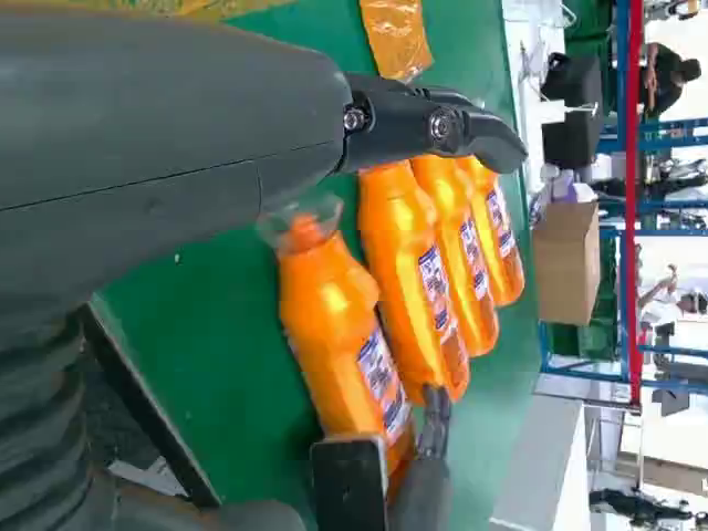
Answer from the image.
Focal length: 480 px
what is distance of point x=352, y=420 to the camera approx. 384 millimetres
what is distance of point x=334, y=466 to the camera approx. 363 millimetres
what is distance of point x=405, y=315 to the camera approx. 442 millimetres
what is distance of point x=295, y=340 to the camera approx. 369 millimetres
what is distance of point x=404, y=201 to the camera approx. 415 millimetres
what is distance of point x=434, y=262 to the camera approx. 448 millimetres
